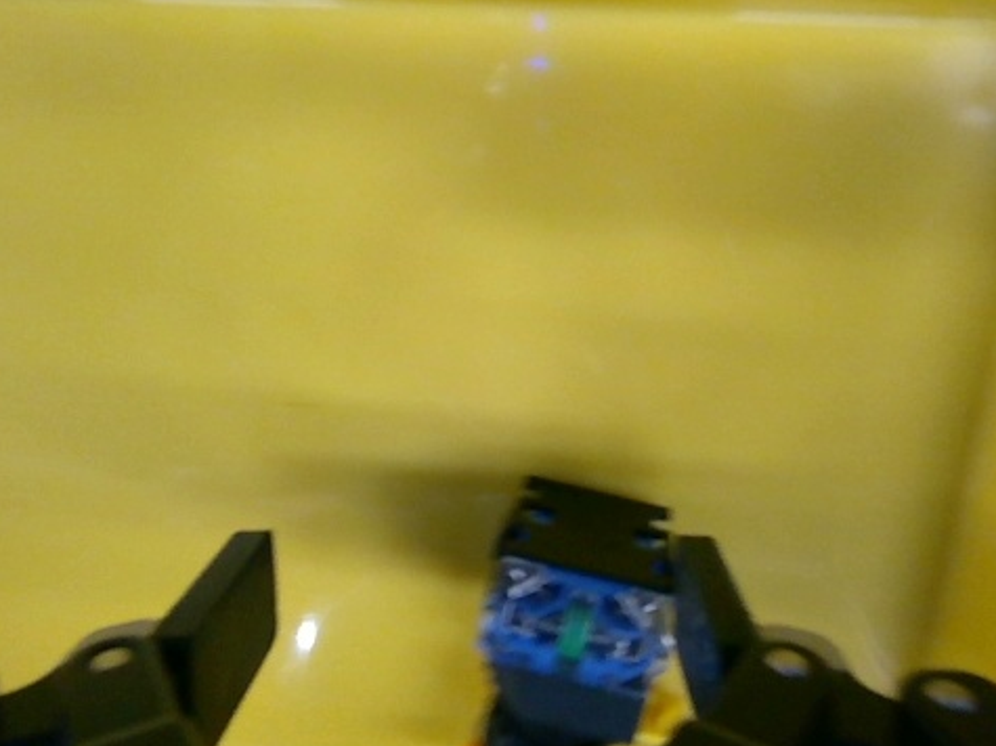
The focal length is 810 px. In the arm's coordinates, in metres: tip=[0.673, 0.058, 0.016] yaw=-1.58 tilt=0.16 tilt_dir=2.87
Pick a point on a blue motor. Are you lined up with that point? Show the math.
Blue motor: pixel (571, 635)
Going straight down, the gripper lands at: (482, 564)
Error right in the image ≈ 0.018 m
Error up in the image ≈ -0.007 m
Image right, in the arm's axes = (cos(yaw), sin(yaw)) = (cos(-1.58), sin(-1.58)) = (-0.009, -1.000)
Image up, in the arm's axes = (-sin(yaw), cos(yaw)) = (1.000, -0.009)
Move = error right * image right + error up * image up = 0.018 * (-0.009, -1.000) + (-0.007) * (1.000, -0.009) = (-0.007, -0.018) m
Goal = tip + move = (0.673, 0.058) + (-0.007, -0.018) = (0.666, 0.040) m
Length of the move = sqrt((-0.007)^2 + (-0.018)^2) = 0.019 m
Lined up (within 0.02 m)? 0.019 < 0.02, so yes
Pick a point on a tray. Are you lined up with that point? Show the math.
Tray: pixel (489, 185)
Going straight down, the gripper lands at: (482, 564)
Error right in the image ≈ 0.002 m
Error up in the image ≈ 0.075 m
Image right, in the arm's axes = (cos(yaw), sin(yaw)) = (cos(-1.58), sin(-1.58)) = (-0.009, -1.000)
Image up, in the arm's axes = (-sin(yaw), cos(yaw)) = (1.000, -0.009)
Move = error right * image right + error up * image up = 0.002 * (-0.009, -1.000) + 0.075 * (1.000, -0.009) = (0.075, -0.003) m
Goal = tip + move = (0.673, 0.058) + (0.075, -0.003) = (0.748, 0.055) m
Length of the move = sqrt(0.075^2 + (-0.003)^2) = 0.075 m
Lined up (within 0.02 m)? 0.075 >= 0.02, so no
